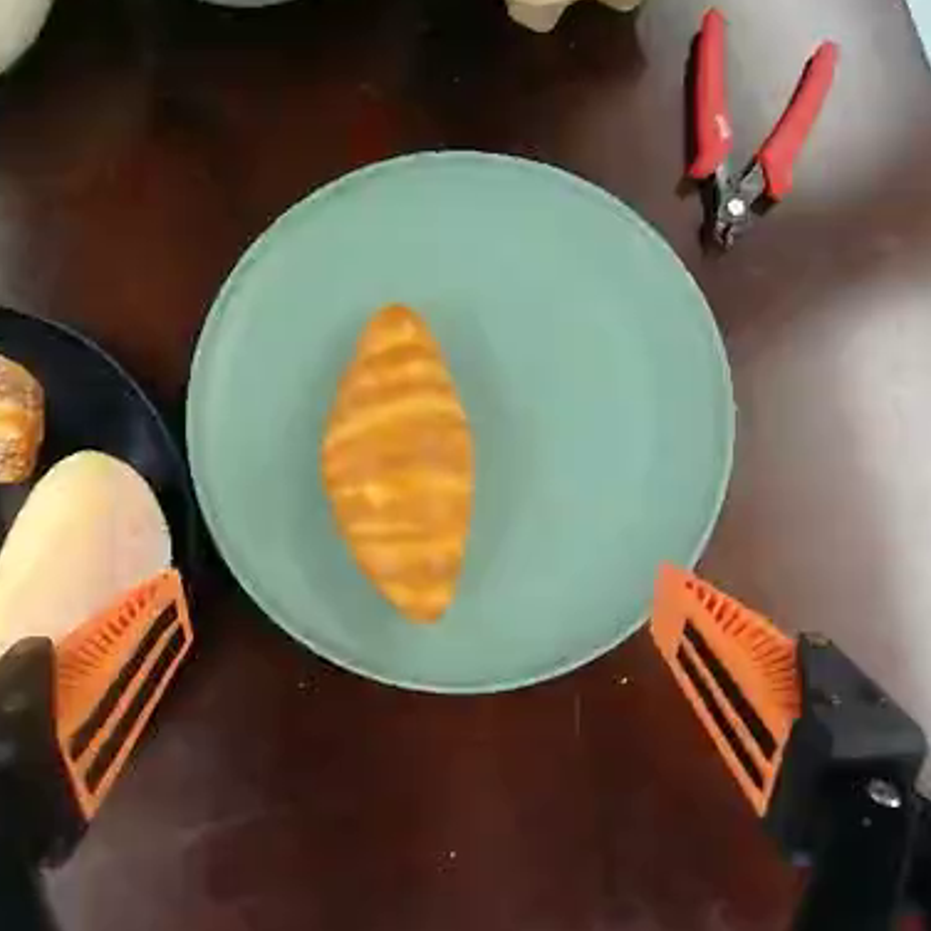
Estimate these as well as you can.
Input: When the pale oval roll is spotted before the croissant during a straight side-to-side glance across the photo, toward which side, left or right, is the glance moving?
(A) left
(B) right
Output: B
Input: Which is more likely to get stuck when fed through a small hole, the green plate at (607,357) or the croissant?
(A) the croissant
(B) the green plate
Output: B
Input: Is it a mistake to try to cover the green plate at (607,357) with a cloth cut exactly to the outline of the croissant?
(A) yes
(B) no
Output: A
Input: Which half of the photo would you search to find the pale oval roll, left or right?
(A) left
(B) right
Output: A
